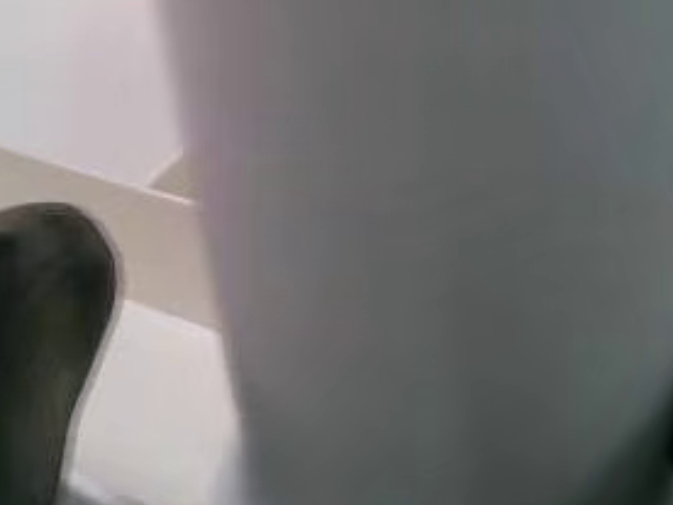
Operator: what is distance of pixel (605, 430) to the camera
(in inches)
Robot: The distance from the camera to pixel (605, 430) is 3 inches.
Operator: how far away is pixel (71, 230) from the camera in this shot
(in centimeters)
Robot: In camera coordinates, pixel (71, 230) has a depth of 9 centimeters.
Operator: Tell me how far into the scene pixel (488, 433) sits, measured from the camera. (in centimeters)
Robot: Along the camera's viewing axis, pixel (488, 433) is 7 centimeters out.
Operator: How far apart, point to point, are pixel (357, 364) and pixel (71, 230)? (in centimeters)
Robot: In the real scene, pixel (357, 364) and pixel (71, 230) are separated by 3 centimeters, point to point.
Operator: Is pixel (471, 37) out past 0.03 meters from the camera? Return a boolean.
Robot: true
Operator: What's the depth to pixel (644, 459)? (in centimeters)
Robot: The distance between the lens and pixel (644, 459) is 7 centimeters.
